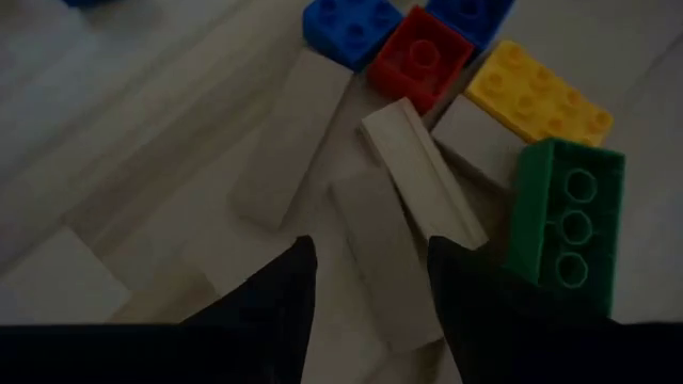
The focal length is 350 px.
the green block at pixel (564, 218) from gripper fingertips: 0.078 meters
